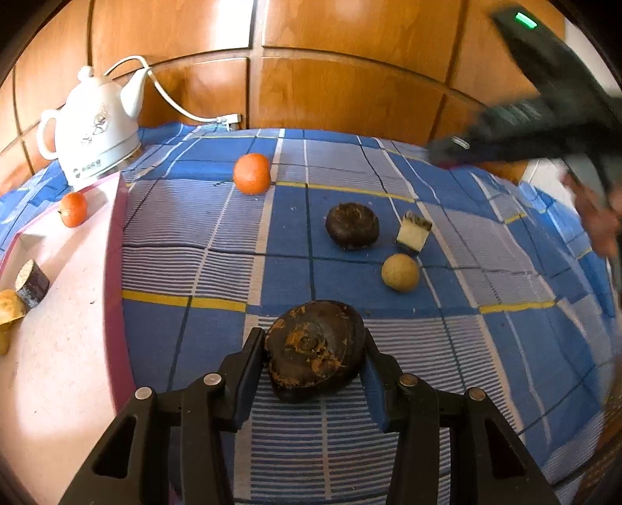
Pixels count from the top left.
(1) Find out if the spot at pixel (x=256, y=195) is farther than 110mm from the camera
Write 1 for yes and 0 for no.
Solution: 1
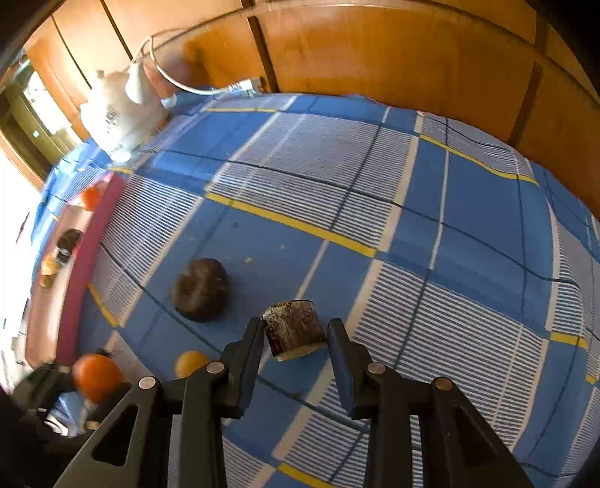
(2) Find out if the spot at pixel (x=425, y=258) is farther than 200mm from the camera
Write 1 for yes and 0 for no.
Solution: 0
